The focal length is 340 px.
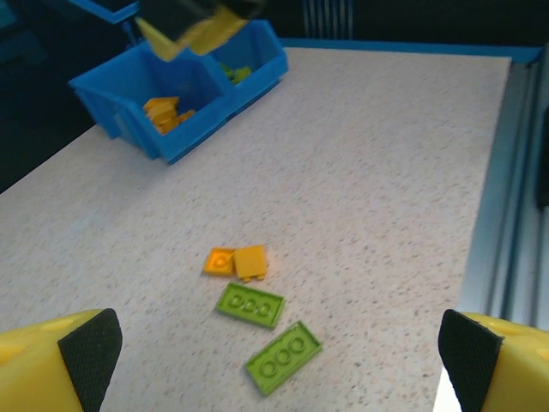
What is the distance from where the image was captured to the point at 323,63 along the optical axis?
0.693m

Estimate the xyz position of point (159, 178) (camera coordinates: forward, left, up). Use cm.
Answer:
(52.0, 18.0, 4.2)

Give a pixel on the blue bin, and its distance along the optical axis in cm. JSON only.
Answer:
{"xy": [193, 137], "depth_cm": 53.1}

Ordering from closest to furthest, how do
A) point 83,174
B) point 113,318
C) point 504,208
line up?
1. point 113,318
2. point 504,208
3. point 83,174

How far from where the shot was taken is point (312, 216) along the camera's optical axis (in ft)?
1.351

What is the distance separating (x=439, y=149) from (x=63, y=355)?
1.575ft

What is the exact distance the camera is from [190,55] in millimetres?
547

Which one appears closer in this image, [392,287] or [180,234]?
[392,287]

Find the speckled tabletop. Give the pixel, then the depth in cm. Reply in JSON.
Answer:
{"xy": [386, 154], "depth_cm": 46.5}

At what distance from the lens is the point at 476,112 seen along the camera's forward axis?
49.2 centimetres

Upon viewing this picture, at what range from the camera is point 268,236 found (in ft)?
1.321

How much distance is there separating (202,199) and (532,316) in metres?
0.388

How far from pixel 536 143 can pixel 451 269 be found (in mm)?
244

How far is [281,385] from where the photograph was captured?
0.287 m

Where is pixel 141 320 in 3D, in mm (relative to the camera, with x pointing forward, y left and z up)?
(355, 142, -123)

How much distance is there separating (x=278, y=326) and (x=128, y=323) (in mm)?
164

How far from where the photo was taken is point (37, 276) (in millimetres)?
426

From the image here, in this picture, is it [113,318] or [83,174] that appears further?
[83,174]

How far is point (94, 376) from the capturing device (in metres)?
0.083
